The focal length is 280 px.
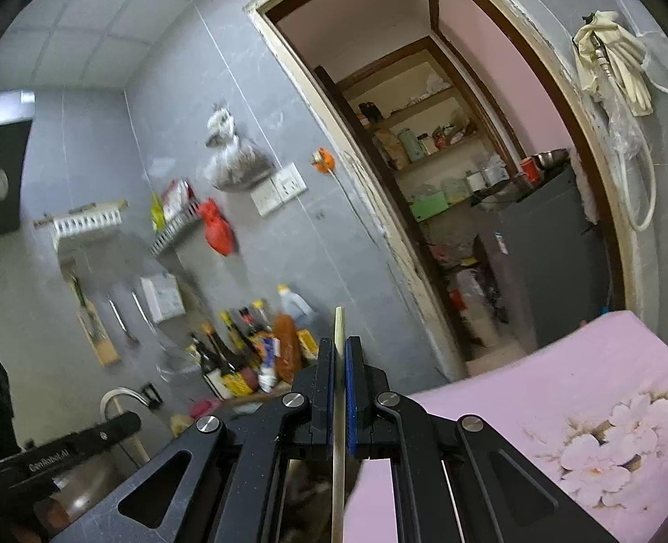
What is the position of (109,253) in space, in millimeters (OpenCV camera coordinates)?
(-770, -65, 708)

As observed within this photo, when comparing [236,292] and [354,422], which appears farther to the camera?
[236,292]

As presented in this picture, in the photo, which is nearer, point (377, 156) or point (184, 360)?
point (184, 360)

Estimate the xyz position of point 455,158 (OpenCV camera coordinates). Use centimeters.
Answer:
(88.6, -82.2, 174.4)

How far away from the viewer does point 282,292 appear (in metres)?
0.778

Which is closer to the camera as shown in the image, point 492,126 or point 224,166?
point 224,166

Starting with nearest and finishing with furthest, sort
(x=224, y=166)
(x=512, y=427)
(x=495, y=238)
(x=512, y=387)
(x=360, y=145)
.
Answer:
(x=512, y=427), (x=512, y=387), (x=224, y=166), (x=360, y=145), (x=495, y=238)

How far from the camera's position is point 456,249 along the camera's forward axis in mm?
1752

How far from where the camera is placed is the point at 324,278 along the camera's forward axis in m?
0.791

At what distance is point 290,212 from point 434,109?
163.2cm

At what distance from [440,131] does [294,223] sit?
1.535 meters

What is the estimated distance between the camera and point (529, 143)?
1.157m

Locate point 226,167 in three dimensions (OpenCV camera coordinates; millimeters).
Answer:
(-302, -291, 691)

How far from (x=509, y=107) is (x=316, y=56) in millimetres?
1459

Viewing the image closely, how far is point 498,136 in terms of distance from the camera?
143.2 centimetres

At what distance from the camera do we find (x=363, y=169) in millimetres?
690

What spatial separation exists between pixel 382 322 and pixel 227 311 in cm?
53.5

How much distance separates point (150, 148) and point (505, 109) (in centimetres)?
190.0

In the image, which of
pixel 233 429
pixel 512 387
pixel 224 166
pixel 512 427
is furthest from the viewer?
pixel 224 166

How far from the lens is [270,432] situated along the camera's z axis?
62 mm

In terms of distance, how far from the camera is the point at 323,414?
0.238 ft

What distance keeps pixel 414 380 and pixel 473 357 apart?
966 millimetres

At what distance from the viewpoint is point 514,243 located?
0.890 m
